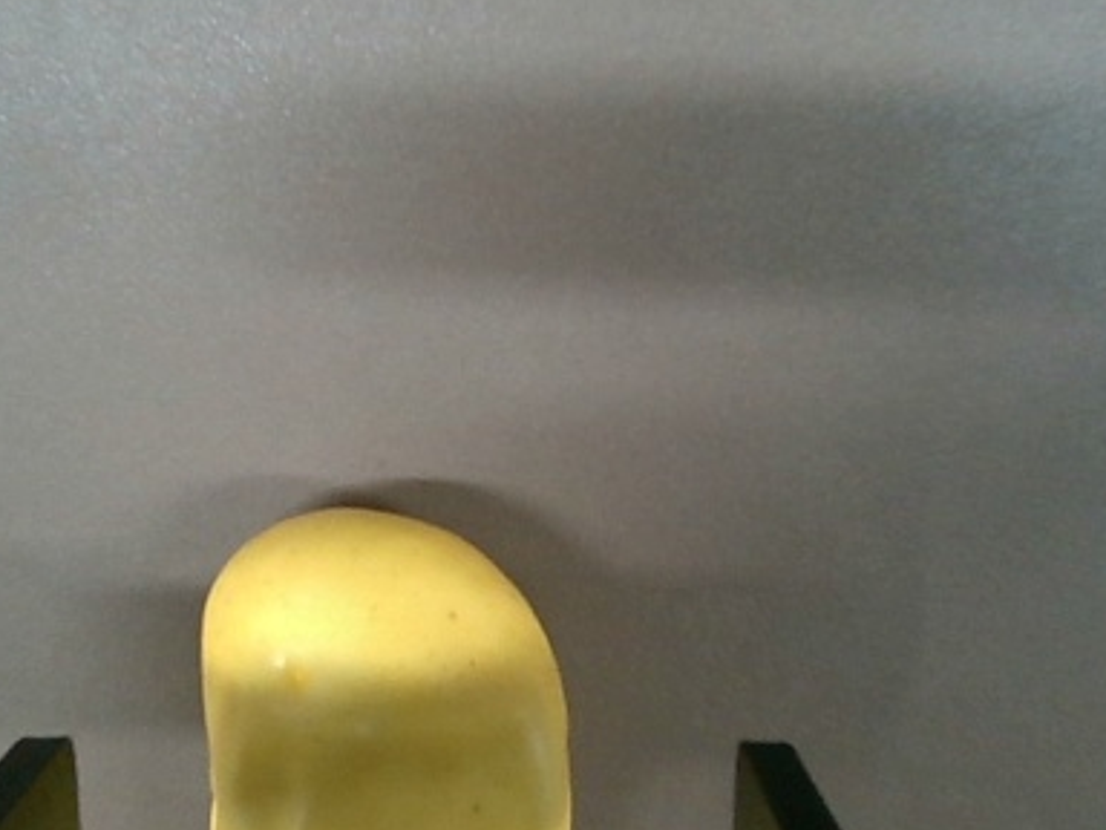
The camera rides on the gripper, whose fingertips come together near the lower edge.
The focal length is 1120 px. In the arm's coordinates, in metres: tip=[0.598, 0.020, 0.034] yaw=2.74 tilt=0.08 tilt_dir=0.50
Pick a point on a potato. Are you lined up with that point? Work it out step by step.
Potato: pixel (387, 770)
Spot straight below the gripper: (408, 814)
Gap right in the image ~ -0.001 m
Gap up in the image ~ 0.014 m
Image right, in the arm's axes = (cos(yaw), sin(yaw)) = (cos(2.74), sin(2.74)) = (-0.920, 0.391)
Image up, in the arm's axes = (-sin(yaw), cos(yaw)) = (-0.391, -0.920)
Move = gap right * image right + gap up * image up = -0.001 * (-0.920, 0.391) + 0.014 * (-0.391, -0.920) = (-0.005, -0.013) m
New position = tip + move = (0.598, 0.020) + (-0.005, -0.013) = (0.593, 0.007) m
Distance to move = sqrt((-0.005)**2 + (-0.013)**2) = 0.014 m
Lined up (within 0.02 m)? 0.014 < 0.02, so yes
